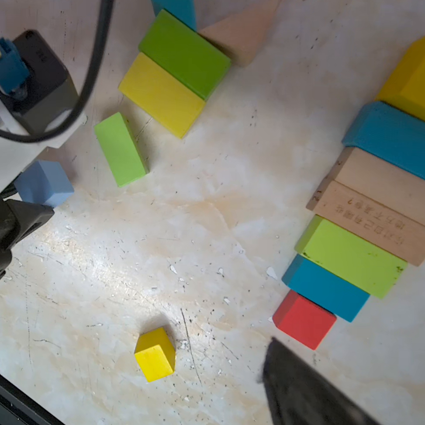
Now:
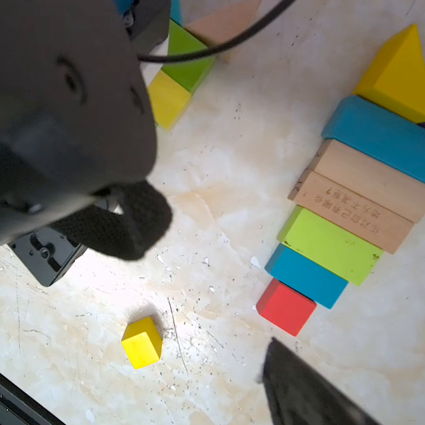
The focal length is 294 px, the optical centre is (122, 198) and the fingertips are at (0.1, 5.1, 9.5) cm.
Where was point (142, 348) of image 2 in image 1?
[155, 359]
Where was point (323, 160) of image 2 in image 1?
[344, 169]
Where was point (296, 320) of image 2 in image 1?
[314, 333]
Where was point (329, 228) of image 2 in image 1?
[350, 239]
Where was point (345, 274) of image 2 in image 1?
[367, 287]
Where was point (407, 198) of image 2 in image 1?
out of view
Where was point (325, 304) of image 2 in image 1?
[345, 317]
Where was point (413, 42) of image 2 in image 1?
out of view
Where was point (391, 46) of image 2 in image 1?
[419, 50]
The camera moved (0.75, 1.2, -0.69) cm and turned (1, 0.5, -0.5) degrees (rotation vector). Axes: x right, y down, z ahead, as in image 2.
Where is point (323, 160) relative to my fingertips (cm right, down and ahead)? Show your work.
In image 1: (344, 169)
Lens distortion: small
With the camera's turn undone = (344, 169) rotated by (-1, -0.5, 0.5) degrees = (340, 176)
Parallax in x = 340 - 323 = 17 px
Pixels from centre = 340 - 122 = 218 px
Depth = (focal length * move right - pixels from centre * move ahead) / parallax = (294 * 0.75 - 218 * (-0.69)) / 17 = (220.5 - (-150.42)) / 17 = 370.92 / 17 = 21.8 cm
Right of the camera ~ 14.9 cm
Down from the camera ~ -2.6 cm
From the fingertips = (right, down, depth) - fingertips = (14.9, -2.6, 21.8) - (0.1, 5.1, 9.5) = (14.8, -7.7, 12.3) cm
If I closed now, would that point be between the fingertips? no
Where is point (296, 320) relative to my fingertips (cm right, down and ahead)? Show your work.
In image 1: (314, 333)
Lens distortion: small
With the camera's turn undone = (314, 333) rotated by (-1, -0.5, 0.5) degrees = (311, 340)
Parallax in y = 340 - 320 = 20 px
Pixels from centre = 340 - 198 = 142 px
Depth = (focal length * move down - pixels from centre * move ahead) / parallax = (294 * 1.2 - 142 * (-0.69)) / 20 = (352.8 - (-97.98)) / 20 = 450.78 / 20 = 22.5 cm
Right of the camera ~ 13.3 cm
Down from the camera ~ 8.8 cm
From the fingertips = (right, down, depth) - fingertips = (13.3, 8.8, 22.5) - (0.1, 5.1, 9.5) = (13.2, 3.7, 13.0) cm
If I closed now, would that point be between the fingertips? no
